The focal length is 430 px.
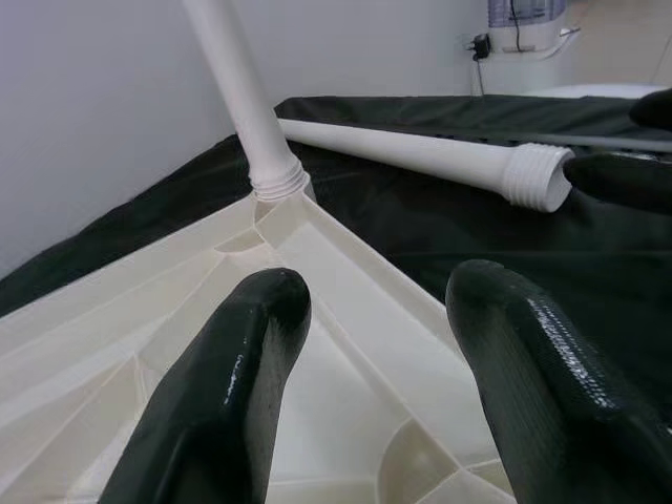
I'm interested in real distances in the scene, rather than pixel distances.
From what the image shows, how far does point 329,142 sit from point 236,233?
0.17 meters

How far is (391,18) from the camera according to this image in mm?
818

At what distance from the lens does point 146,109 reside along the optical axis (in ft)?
1.67

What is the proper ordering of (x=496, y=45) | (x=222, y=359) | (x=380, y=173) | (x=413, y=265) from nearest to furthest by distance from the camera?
1. (x=222, y=359)
2. (x=413, y=265)
3. (x=380, y=173)
4. (x=496, y=45)

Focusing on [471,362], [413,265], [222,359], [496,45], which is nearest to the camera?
[222,359]

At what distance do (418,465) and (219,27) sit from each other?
306mm

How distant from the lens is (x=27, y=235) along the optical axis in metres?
0.44

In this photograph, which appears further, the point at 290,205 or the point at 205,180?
the point at 205,180

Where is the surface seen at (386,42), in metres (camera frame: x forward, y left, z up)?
(0.827, -0.090, 0.404)

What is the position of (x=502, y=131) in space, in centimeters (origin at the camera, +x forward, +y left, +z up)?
(44.3, -16.8, 12.4)

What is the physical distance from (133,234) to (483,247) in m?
0.34

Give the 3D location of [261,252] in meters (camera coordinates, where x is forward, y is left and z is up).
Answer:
(0.332, 0.061, -0.001)

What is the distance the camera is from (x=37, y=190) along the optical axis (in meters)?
0.44

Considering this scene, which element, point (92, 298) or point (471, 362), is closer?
point (471, 362)

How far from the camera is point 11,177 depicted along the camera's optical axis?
421 millimetres

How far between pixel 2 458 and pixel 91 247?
0.24 metres

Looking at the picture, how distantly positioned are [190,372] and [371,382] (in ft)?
0.55

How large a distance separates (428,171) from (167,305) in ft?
0.78

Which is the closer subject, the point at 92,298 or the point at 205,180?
the point at 92,298

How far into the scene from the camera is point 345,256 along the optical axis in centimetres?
30.6

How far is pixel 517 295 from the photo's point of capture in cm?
7.5

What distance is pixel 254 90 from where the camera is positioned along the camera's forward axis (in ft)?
1.07

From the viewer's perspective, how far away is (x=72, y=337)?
0.971 ft
